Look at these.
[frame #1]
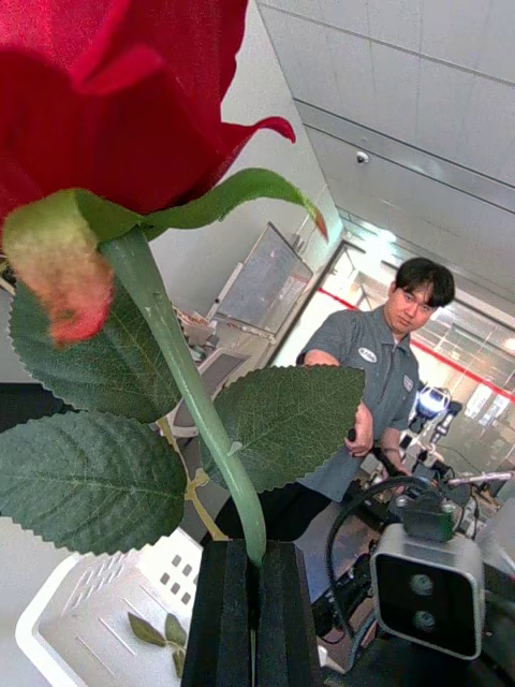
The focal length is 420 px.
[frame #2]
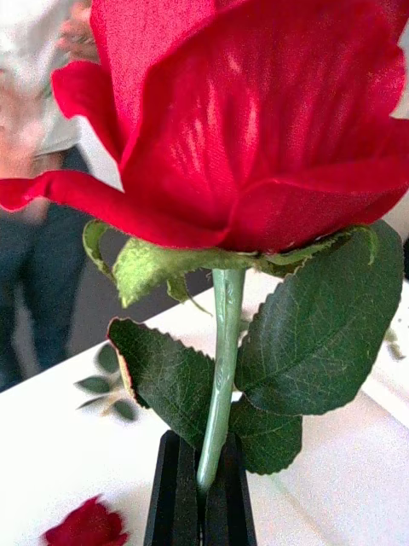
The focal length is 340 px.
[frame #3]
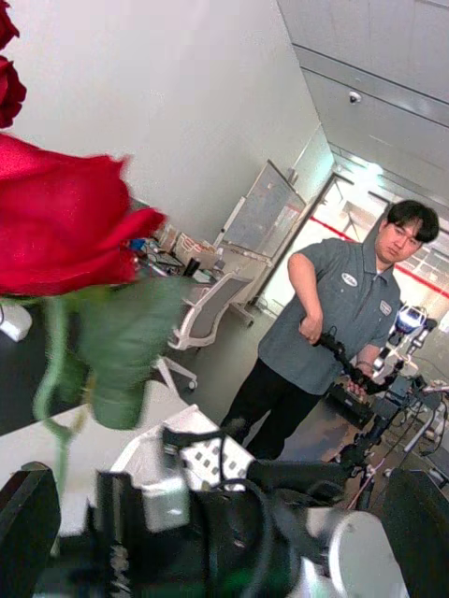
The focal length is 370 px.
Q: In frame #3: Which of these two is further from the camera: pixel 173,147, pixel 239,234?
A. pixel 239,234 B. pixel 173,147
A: A
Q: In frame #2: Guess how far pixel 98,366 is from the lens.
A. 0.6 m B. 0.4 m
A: A
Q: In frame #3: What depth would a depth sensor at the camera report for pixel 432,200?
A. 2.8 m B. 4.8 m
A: B
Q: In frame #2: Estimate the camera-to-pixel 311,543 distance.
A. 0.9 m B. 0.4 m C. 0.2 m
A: B
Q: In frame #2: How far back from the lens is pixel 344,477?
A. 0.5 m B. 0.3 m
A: A
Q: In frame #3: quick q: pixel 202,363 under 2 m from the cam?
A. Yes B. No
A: B
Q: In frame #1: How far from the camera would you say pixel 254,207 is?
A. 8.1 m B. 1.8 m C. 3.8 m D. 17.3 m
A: C
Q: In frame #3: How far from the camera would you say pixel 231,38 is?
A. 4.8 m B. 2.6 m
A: B
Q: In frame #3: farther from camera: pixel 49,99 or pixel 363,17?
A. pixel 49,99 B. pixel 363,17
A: B
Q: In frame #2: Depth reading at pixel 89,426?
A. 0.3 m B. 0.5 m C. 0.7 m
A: B
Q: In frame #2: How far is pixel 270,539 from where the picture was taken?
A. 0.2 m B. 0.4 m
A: B
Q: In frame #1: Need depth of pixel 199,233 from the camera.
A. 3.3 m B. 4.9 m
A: A
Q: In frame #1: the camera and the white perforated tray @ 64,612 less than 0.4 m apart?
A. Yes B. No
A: B
